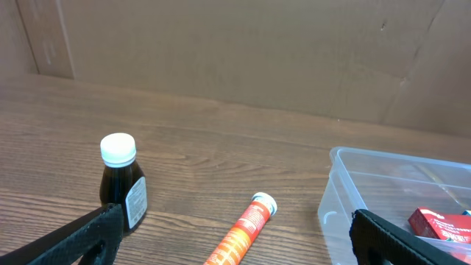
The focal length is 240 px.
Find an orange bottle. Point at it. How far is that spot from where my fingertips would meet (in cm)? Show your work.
Where the fingertips would meet: pixel (234, 218), depth: about 9.5 cm
Orange bottle: pixel (228, 254), depth: about 22.5 cm
Forward = object depth - fingertip depth = 22.5 - 9.5 = 13.0 cm
Right of the fingertips: about -0.7 cm
Down from the fingertips: about 8.1 cm
Distance = sqrt(forward^2 + right^2 + down^2) = sqrt(13.0^2 + (-0.7)^2 + 8.1^2) = 15.3 cm
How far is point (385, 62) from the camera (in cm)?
54.8
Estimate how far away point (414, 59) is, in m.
0.541
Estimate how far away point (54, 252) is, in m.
0.061
